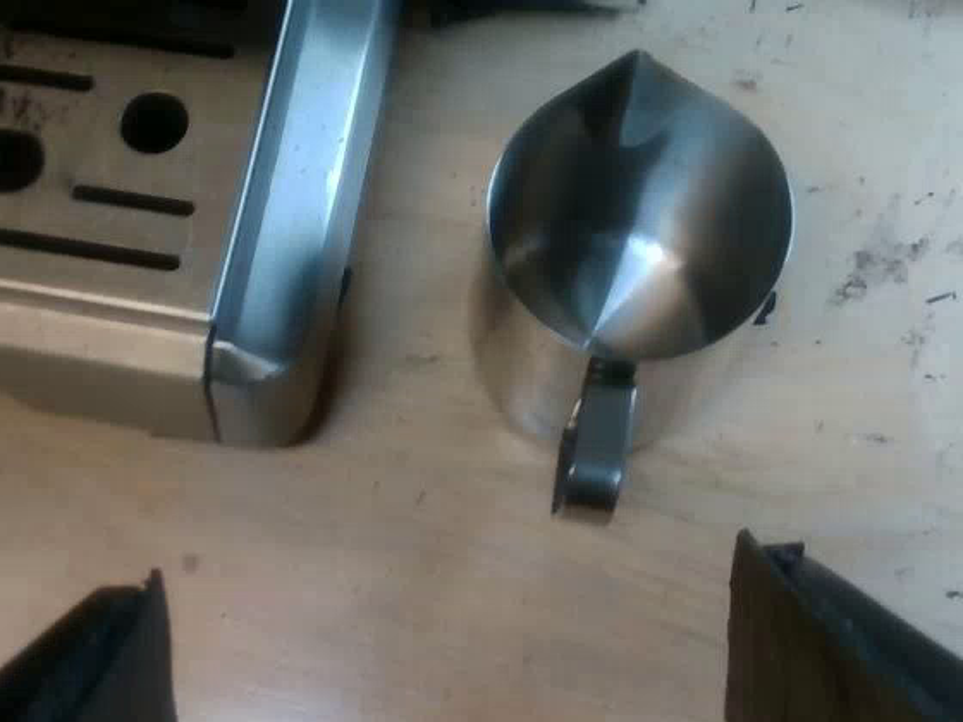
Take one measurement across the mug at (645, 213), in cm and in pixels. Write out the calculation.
Physical size: about 11.0 cm
Edge pixels: (515, 423), (718, 98)
Size in the image = sqrt((718 - 515)^2 + (423 - 98)^2) = 383 px
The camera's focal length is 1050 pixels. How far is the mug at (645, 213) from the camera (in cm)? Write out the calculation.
Distance = focal length * physical size / size in the image = 1050 * 11.0 / 383 = 30.2 cm
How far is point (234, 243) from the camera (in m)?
0.29
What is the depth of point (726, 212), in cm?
26.7
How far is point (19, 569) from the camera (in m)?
0.32
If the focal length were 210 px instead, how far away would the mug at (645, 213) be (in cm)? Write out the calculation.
Distance = focal length * physical size / size in the image = 210 * 11.0 / 383 = 6.0 cm
